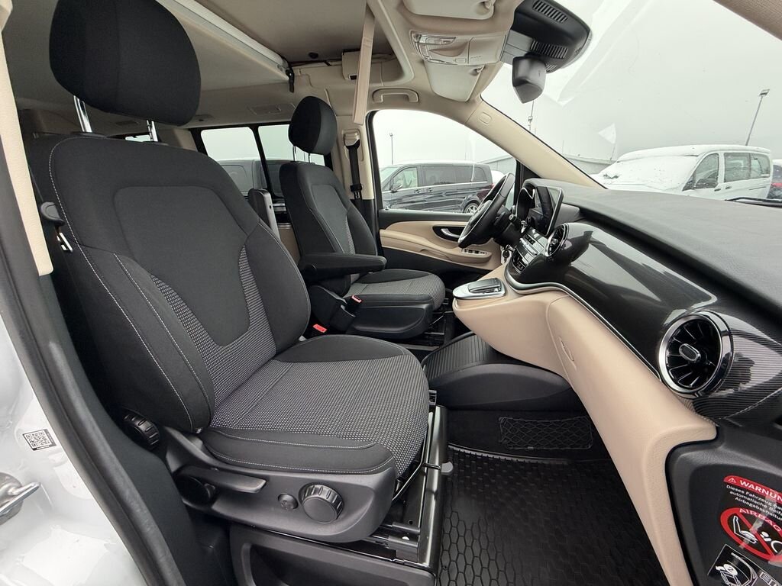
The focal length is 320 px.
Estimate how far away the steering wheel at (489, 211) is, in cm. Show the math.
Endpoints: (513, 175), (459, 248)
Physical size ≈ 41.1 cm
Size in pixels = √((513 − 459)² + (248 − 175)²) = 91 px
Distance = focal length × physical size / size in pixels = 320 × 41.1 / 91 = 144.5 cm
